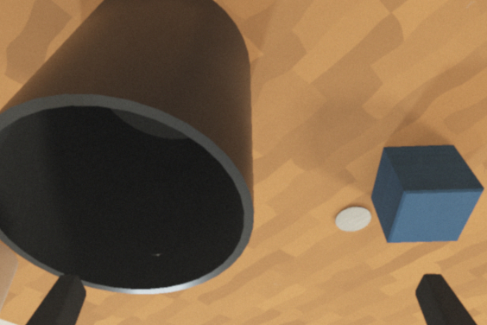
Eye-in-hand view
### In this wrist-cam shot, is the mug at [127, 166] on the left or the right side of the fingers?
Left.

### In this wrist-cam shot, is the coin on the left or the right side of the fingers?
Right.

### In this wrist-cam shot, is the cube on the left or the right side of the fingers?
Right.

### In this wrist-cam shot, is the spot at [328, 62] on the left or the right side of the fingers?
Right.

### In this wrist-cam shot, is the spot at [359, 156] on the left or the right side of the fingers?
Right.

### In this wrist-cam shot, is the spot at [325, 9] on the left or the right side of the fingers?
Right.

